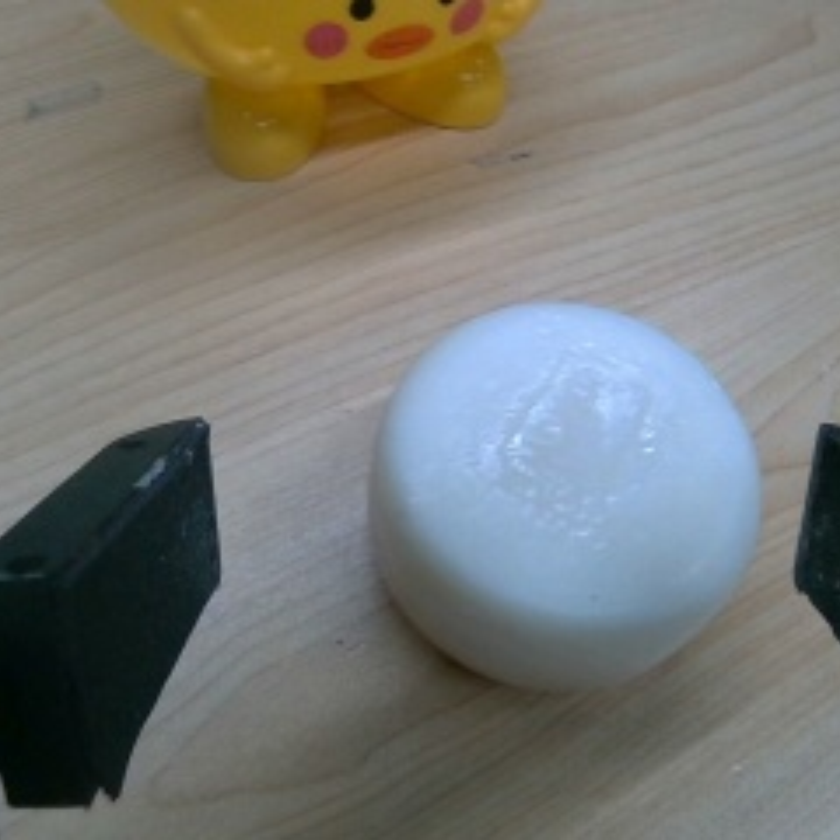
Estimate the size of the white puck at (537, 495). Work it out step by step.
Real size: about 6.3 cm
Endpoints: (369, 495), (761, 495)
Apparent size = 761 - 369 = 392 px
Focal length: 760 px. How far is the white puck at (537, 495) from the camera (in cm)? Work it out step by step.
Distance = focal length * real size / apparent size = 760 * 6.3 / 392 = 12.2 cm
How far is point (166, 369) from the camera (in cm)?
16.8
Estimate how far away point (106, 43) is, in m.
0.231
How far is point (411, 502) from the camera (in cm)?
11.6
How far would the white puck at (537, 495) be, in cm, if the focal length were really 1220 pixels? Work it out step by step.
Distance = focal length * real size / apparent size = 1220 * 6.3 / 392 = 19.6 cm
